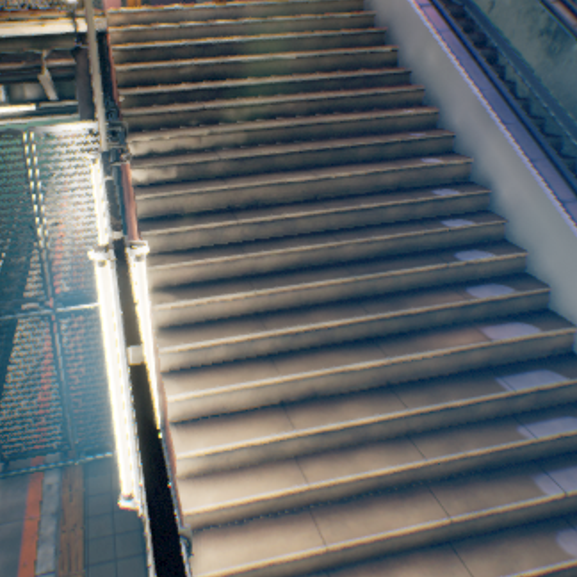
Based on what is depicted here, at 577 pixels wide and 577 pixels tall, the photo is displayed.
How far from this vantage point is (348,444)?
533 centimetres

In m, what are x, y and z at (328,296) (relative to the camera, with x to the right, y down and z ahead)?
(0.36, 0.03, 5.93)

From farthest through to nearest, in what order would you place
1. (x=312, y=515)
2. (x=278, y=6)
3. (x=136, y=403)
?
(x=278, y=6)
(x=312, y=515)
(x=136, y=403)

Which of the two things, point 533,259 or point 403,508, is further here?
point 533,259

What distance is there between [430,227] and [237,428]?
3.03 m

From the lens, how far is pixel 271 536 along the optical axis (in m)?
4.76

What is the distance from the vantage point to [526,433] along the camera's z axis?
5.55m

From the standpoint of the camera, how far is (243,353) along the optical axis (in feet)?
17.9

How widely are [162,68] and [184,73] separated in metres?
0.30

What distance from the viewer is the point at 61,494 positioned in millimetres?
7956

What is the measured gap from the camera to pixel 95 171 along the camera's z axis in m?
5.44

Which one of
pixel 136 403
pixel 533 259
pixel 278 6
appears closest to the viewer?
pixel 136 403

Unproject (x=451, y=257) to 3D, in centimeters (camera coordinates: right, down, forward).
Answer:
(165, -39, 634)

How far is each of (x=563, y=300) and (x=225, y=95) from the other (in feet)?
14.4

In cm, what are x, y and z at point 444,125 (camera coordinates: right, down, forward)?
(193, -211, 734)

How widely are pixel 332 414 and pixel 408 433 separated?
718mm

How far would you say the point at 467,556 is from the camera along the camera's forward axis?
16.5 ft

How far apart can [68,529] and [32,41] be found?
6798 millimetres

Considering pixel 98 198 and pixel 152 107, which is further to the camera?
pixel 152 107

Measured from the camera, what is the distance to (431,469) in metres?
5.32

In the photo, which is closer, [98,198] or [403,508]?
[403,508]

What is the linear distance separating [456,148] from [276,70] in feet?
8.31

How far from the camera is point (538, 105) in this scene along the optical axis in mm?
8514
